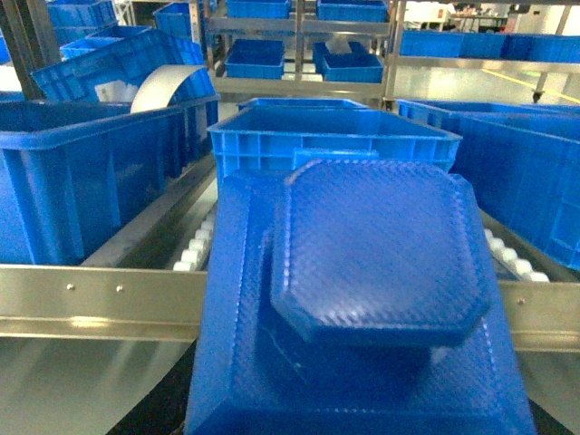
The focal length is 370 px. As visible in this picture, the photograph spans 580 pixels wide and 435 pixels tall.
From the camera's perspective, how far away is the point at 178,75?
2.463ft

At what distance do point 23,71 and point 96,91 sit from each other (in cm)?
29.3

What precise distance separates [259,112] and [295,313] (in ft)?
2.633

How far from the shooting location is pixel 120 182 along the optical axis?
533mm

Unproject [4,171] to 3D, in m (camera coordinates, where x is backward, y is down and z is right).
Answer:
(-0.351, -0.052, -0.287)

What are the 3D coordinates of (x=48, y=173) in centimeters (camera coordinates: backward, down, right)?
(-37.8, -5.4, -26.3)

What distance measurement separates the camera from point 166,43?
2.713ft

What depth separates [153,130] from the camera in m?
0.656

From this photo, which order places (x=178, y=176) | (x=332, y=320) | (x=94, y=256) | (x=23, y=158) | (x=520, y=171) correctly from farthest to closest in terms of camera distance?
1. (x=178, y=176)
2. (x=520, y=171)
3. (x=94, y=256)
4. (x=23, y=158)
5. (x=332, y=320)

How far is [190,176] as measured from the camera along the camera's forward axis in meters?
0.809

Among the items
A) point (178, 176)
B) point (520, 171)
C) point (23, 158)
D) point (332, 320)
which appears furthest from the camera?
point (178, 176)

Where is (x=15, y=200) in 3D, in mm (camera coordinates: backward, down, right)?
(-361, -24, -284)

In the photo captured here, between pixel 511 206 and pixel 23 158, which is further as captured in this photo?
pixel 511 206

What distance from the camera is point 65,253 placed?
0.419 metres

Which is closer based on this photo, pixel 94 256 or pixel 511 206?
pixel 94 256

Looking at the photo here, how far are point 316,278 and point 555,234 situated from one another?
1.840ft

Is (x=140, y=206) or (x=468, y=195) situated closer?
(x=468, y=195)

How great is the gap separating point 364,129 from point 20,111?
2.418ft

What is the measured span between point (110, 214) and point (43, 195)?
127 millimetres

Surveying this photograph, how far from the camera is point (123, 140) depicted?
20.94 inches

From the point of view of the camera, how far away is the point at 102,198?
484 millimetres

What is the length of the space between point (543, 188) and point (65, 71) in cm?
95.7

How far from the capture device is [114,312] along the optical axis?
0.412 m
